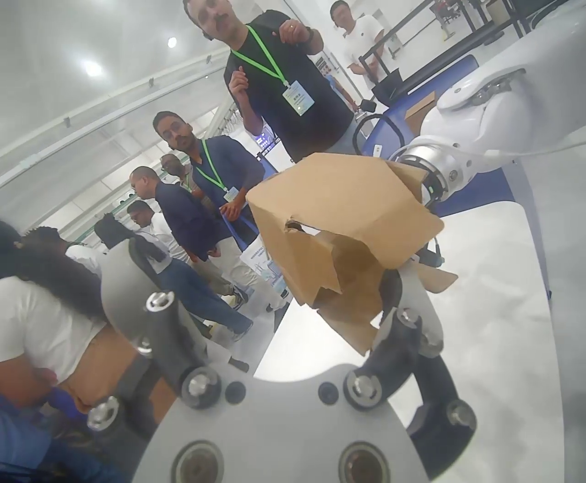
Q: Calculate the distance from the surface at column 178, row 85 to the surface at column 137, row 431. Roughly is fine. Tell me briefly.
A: About 6.0 m, straight-line.
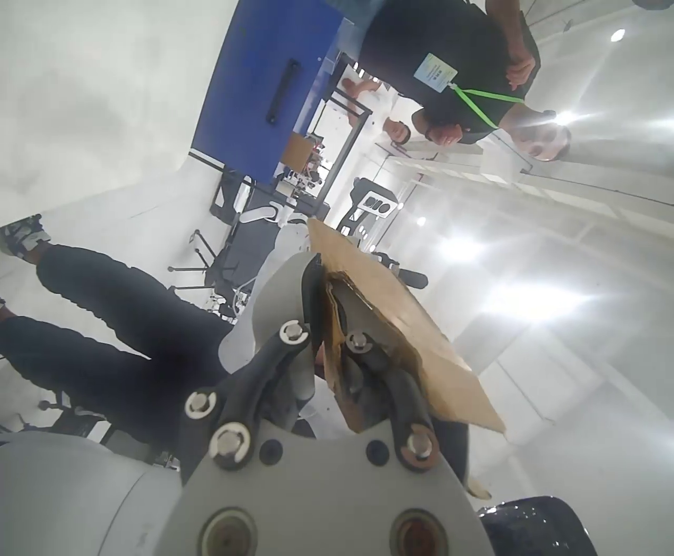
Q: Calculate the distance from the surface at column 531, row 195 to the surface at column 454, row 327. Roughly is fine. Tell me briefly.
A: About 3.2 m, straight-line.
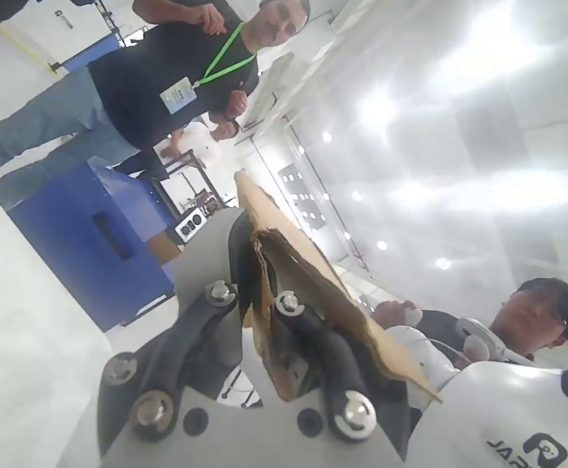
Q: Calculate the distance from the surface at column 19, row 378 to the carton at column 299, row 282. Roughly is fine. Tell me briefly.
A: About 0.5 m, straight-line.
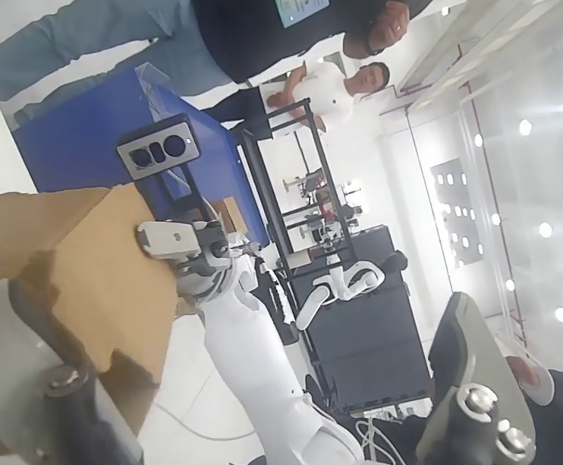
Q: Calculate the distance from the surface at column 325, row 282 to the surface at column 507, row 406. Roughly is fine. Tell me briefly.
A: About 3.4 m, straight-line.
